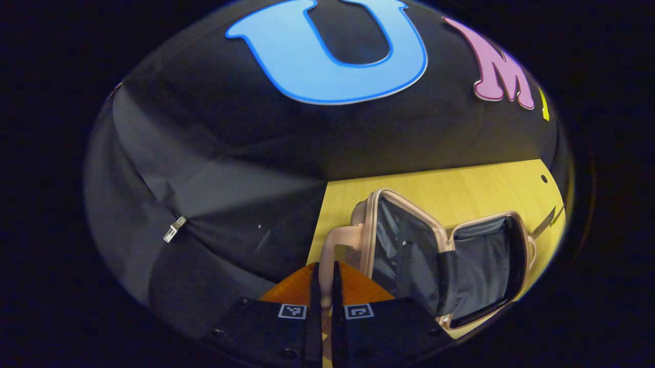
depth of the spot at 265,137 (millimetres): 348
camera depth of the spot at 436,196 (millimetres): 342
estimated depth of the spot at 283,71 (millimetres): 203
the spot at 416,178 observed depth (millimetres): 395
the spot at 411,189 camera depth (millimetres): 381
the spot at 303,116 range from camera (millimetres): 294
